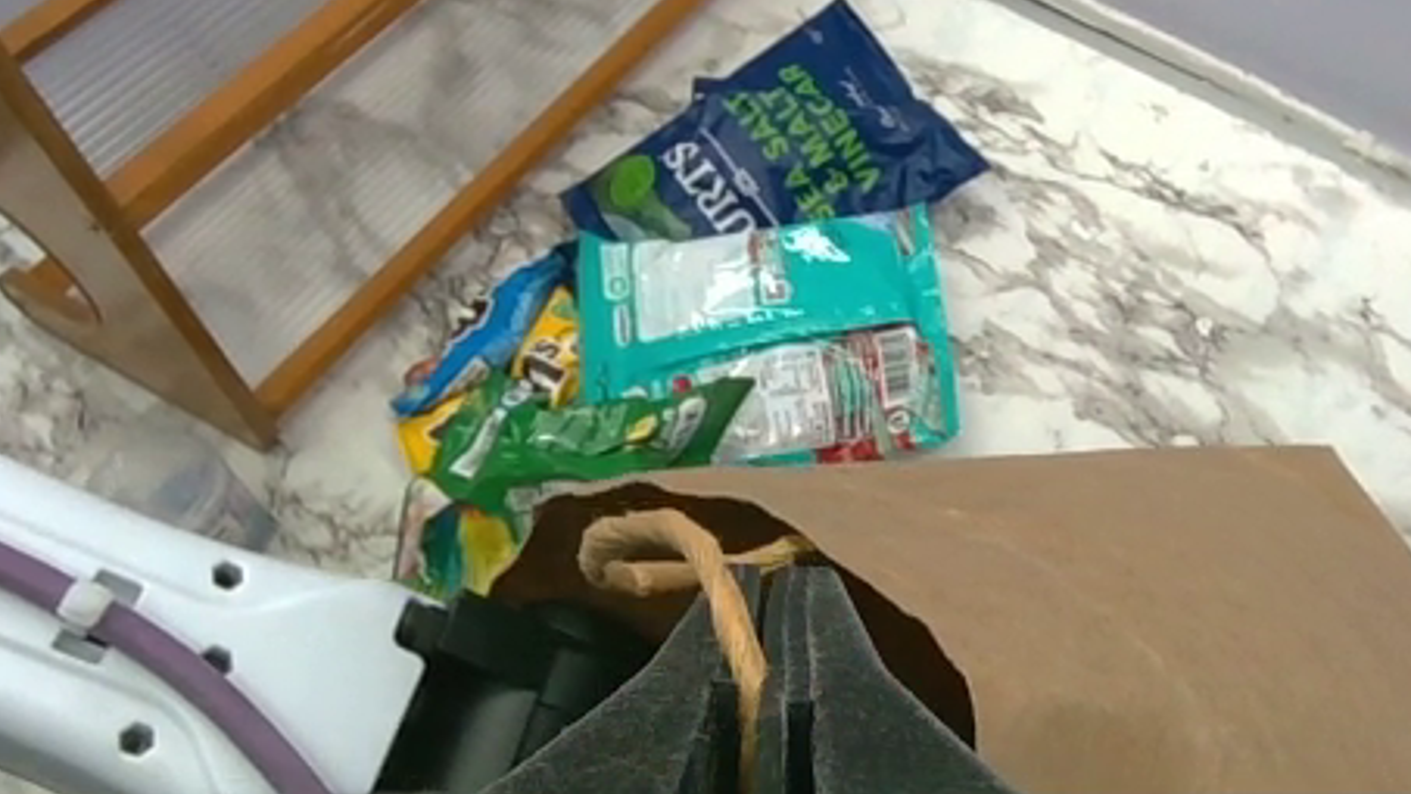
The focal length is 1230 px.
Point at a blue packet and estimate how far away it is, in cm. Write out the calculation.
Location: (487, 344)
Endpoints: (406, 416), (574, 254)
Apparent span = √((574 - 406)² + (416 - 254)²) = 233 px
Actual span ≈ 11.1 cm
Depth = focal length × actual span / apparent span = 1230 × 11.1 / 233 = 58.6 cm
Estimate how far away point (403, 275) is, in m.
0.628
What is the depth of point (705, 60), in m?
0.747
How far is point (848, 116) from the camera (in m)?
0.624
